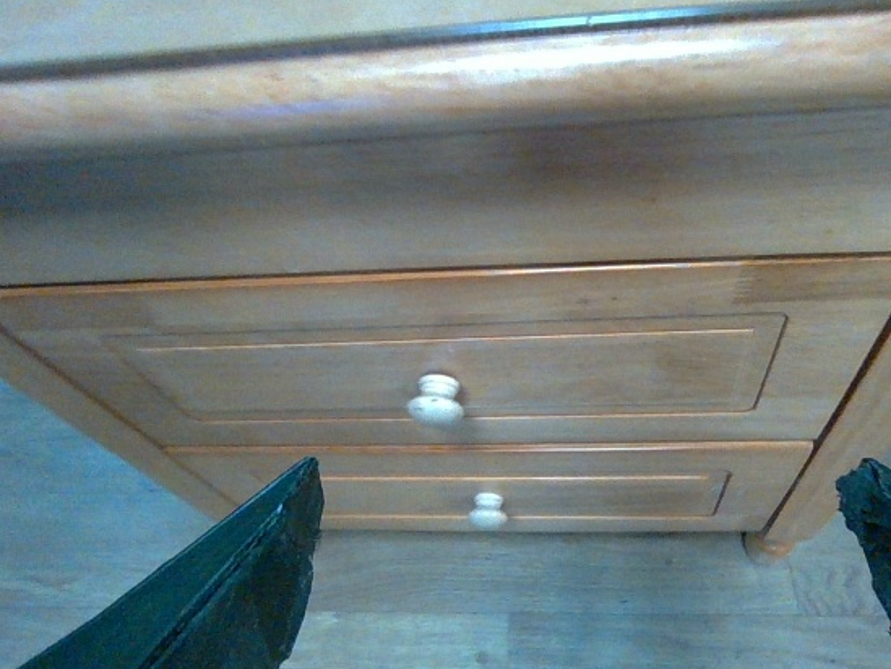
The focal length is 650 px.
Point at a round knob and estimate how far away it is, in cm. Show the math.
Position in the image: (434, 410)
Edge pixels: (435, 374), (435, 426)
Size in pixels = 426 − 374 = 52 px
True size ≈ 2.2 cm
Depth = focal length × true size / size in pixels = 650 × 2.2 / 52 = 27.5 cm
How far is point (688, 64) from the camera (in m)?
0.146
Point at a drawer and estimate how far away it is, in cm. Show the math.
Position in the image: (684, 349)
Edge pixels: (62, 372), (870, 346)
Size in pixels = √((870 − 62)² + (372 − 346)²) = 808 px
True size ≈ 35.4 cm
Depth = focal length × true size / size in pixels = 650 × 35.4 / 808 = 28.5 cm
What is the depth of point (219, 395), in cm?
31.0
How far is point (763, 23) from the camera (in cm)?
14.4
